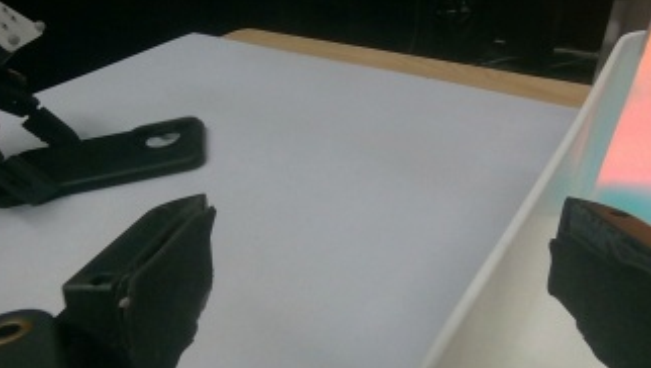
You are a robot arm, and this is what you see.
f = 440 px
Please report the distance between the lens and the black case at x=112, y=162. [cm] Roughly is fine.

The black case at x=112, y=162 sits about 36cm away.

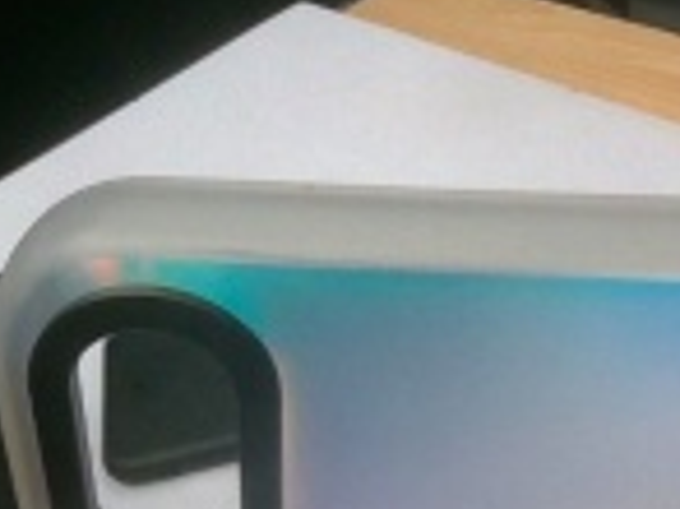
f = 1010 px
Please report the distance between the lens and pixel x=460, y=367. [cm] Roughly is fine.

Pixel x=460, y=367 sits about 7cm away.

